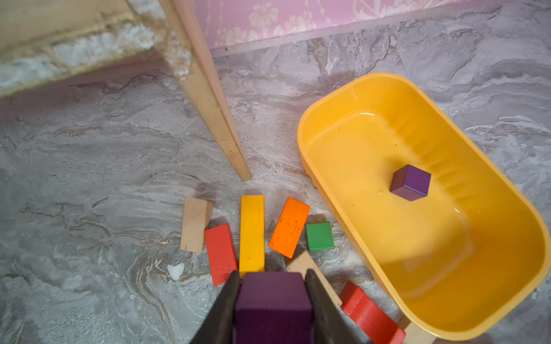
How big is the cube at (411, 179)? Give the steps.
Physical size ≈ 3.8 cm
Opposite edges: (404, 198), (417, 168)
Size in the image = √((417 - 404)² + (198 - 168)²) = 33 px
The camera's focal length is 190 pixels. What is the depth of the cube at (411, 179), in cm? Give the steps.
Distance = focal length · physical size / size in the image = 190 · 3.8 / 33 = 21.9 cm
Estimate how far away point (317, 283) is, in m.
0.082
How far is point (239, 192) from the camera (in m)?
0.266
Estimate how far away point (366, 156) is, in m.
0.272
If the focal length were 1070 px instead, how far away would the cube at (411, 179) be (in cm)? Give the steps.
Distance = focal length · physical size / size in the image = 1070 · 3.8 / 33 = 123.2 cm
